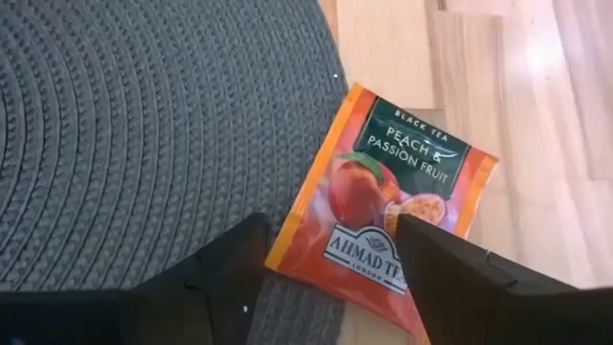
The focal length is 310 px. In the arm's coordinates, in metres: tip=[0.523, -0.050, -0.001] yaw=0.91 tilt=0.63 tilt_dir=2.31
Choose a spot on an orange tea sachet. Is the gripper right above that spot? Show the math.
Orange tea sachet: at (388, 211)
Going straight down, the gripper lands at: (333, 227)
Error right in the image: about 0.019 m
Error up in the image: about 0.006 m
Image right, in the arm's axes = (cos(yaw), sin(yaw)) = (cos(0.91), sin(0.91)) = (0.614, 0.790)
Image up, in the arm's axes = (-sin(yaw), cos(yaw)) = (-0.790, 0.614)
Move = error right * image right + error up * image up = 0.019 * (0.614, 0.790) + 0.006 * (-0.790, 0.614) = (0.007, 0.019) m
Target = tip + move = (0.523, -0.050) + (0.007, 0.019) = (0.530, -0.031) m
Length of the move = sqrt(0.007^2 + 0.019^2) = 0.02025 m
Lined up (within 0.02 m)? 0.02025 >= 0.02, so no
